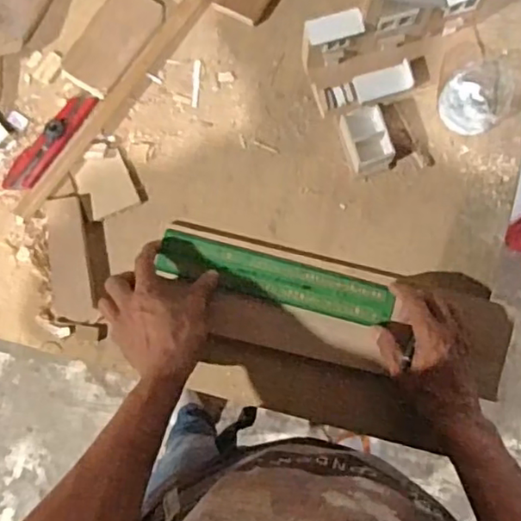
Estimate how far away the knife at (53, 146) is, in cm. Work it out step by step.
Edges: (86, 94), (7, 191)
True size parallel to the image plane: about 13.7 cm
Size in pixels = sqrt((86 - 7)^2 + (191 - 94)^2) = 125 px
Focal length: about 600 px
Depth = focal length * true size / size in pixels = 600 * 13.7 / 125 = 65.8 cm
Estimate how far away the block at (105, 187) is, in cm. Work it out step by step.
Edges: (91, 148), (123, 211)
True size parallel to the image plane: about 7.7 cm
Size in pixels = sqrt((123 - 91)^2 + (211 - 148)^2) = 71 px
Depth = focal length * true size / size in pixels = 600 * 7.7 / 71 = 65.1 cm
